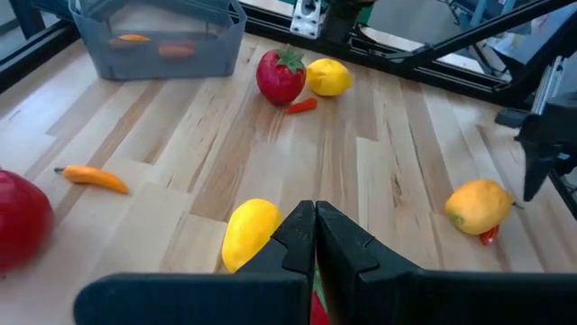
farther from lens, the yellow fruit seen at (251, 229) or the spot at (344, 61): the spot at (344, 61)
farther target (the spot at (537, 138), the spot at (426, 166)): the spot at (426, 166)
the spot at (253, 45) rearward offset from the spot at (446, 148): 6 centimetres
camera range to the spot at (151, 57): 36 centimetres
